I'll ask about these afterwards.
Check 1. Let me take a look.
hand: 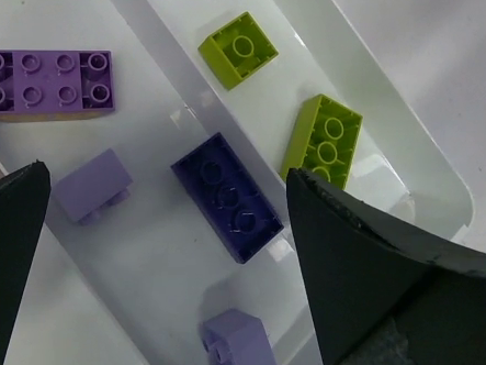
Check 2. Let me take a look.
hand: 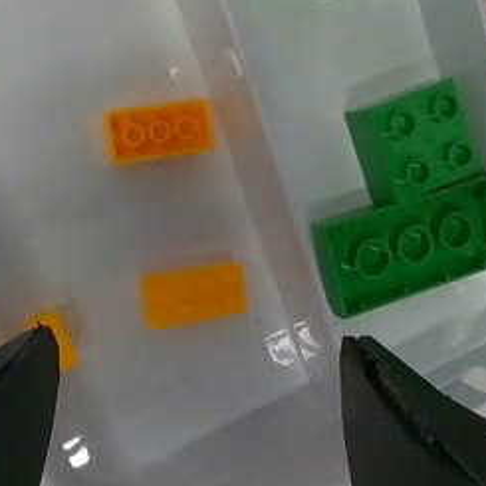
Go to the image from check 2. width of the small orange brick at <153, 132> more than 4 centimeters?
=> no
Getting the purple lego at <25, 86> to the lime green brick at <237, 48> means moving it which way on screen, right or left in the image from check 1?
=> right
